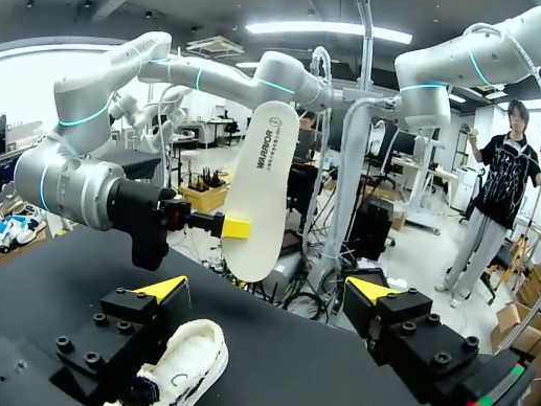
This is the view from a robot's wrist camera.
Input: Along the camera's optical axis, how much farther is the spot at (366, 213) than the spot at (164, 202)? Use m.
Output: 1.09 meters
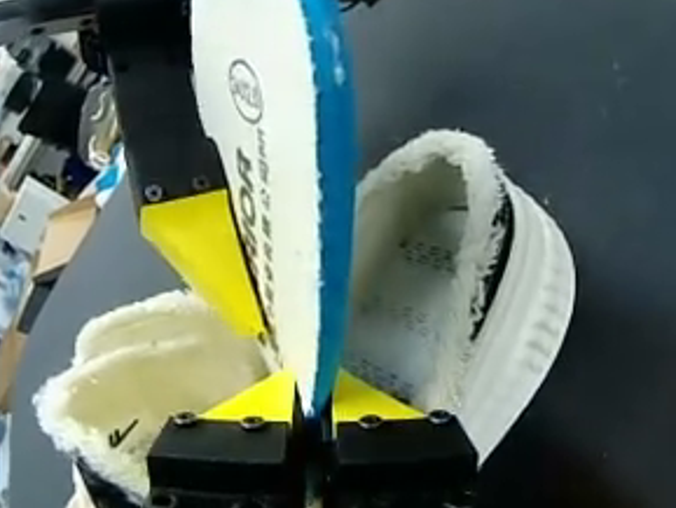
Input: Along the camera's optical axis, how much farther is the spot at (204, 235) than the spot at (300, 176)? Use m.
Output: 0.04 meters
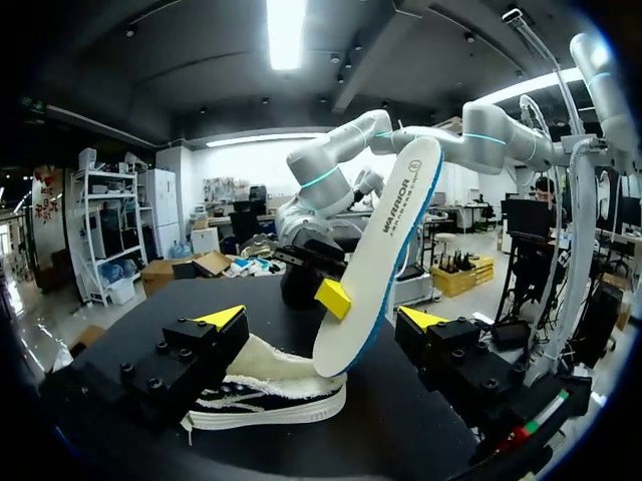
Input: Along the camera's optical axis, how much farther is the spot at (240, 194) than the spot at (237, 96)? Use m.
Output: 1.19 meters
